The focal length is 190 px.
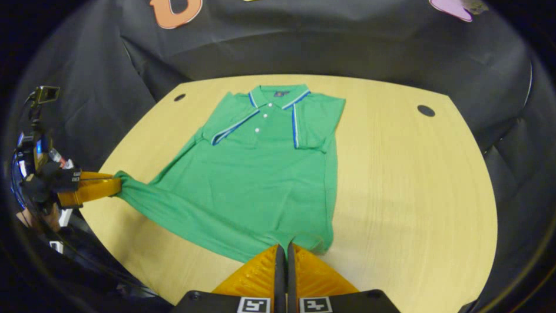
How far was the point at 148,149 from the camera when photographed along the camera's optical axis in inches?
18.61

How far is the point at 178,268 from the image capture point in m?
0.235

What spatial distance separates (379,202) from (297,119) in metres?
0.269

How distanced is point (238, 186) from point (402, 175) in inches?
11.86

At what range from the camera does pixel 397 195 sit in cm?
26.7

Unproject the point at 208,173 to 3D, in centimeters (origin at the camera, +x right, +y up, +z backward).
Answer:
(-13.9, -3.8, -36.2)

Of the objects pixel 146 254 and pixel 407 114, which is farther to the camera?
pixel 407 114

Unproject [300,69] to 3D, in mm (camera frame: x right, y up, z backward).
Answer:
(77, 347, -596)

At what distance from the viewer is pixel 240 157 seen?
1.242 feet

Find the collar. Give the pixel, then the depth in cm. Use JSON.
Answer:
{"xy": [278, 94], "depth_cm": 52.8}

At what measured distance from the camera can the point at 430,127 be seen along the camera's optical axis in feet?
1.166

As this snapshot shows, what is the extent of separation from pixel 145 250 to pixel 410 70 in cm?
88.0

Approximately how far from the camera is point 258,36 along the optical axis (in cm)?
51.5

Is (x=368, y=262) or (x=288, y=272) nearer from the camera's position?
(x=288, y=272)

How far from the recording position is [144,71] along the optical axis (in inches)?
27.52

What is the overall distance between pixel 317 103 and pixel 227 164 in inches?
11.22

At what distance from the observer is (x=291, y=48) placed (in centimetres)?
53.2

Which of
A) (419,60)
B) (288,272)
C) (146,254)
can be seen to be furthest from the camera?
(419,60)
